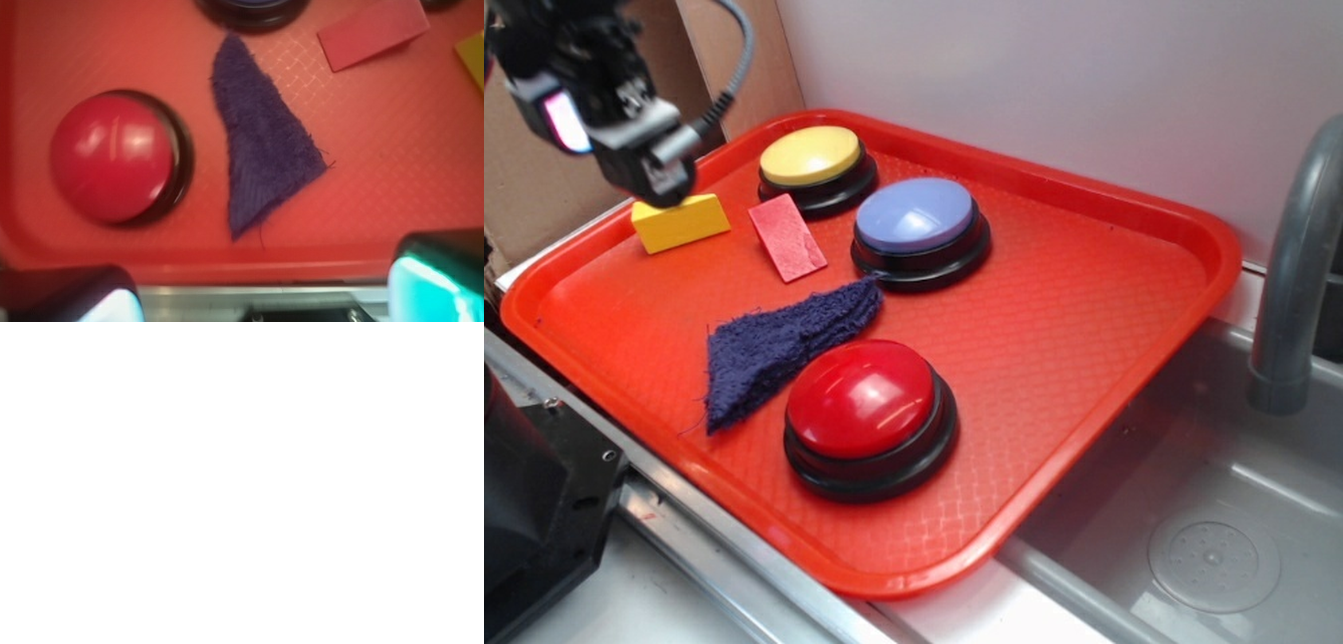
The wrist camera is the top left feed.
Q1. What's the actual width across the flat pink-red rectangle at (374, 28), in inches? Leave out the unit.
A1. 1.2

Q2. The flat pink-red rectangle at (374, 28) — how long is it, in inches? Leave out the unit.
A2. 2.7

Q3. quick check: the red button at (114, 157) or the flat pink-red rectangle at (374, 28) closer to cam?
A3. red button

